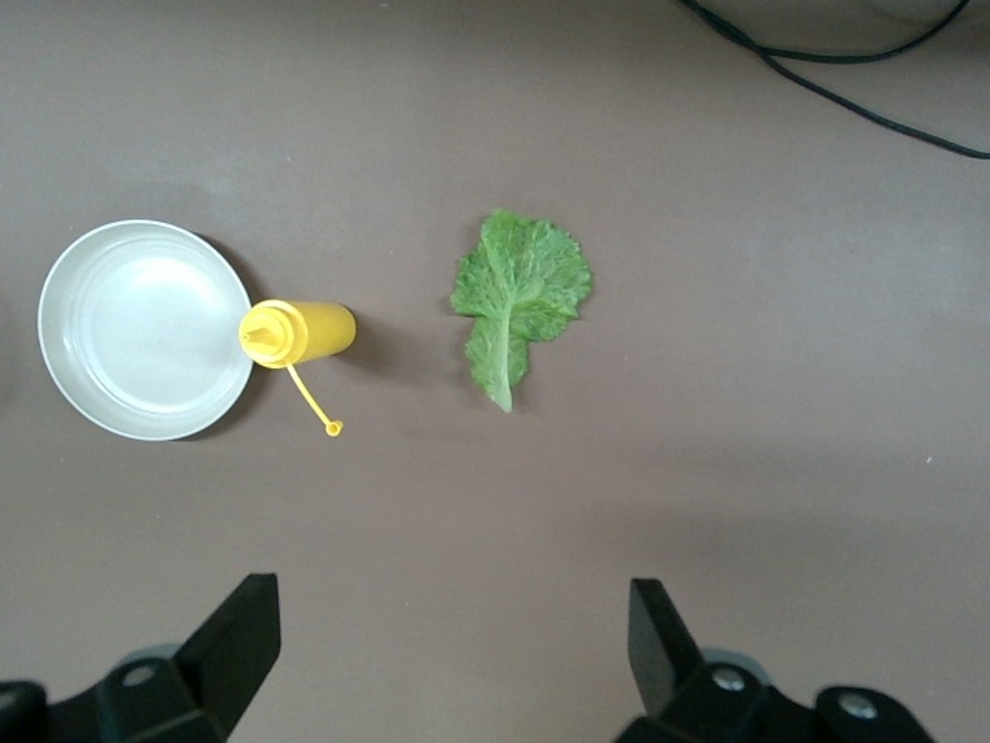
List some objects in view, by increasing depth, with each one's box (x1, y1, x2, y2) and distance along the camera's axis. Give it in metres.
- yellow squeeze bottle: [238, 299, 356, 437]; 0.405 m
- green lettuce leaf: [450, 211, 591, 412]; 0.529 m
- white plate: [39, 220, 252, 441]; 0.552 m

